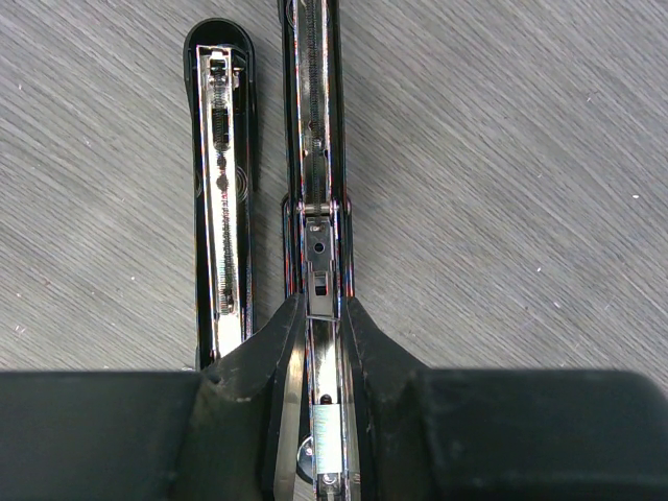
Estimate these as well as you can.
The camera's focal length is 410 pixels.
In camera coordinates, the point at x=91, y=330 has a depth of 20.1 cm.
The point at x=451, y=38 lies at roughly 18.2 cm from the camera.
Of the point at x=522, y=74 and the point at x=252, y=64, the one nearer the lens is the point at x=252, y=64.
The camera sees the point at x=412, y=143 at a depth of 19.0 cm.
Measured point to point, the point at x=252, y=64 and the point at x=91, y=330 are 14.8 cm apart.
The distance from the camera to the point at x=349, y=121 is 18.7 cm.
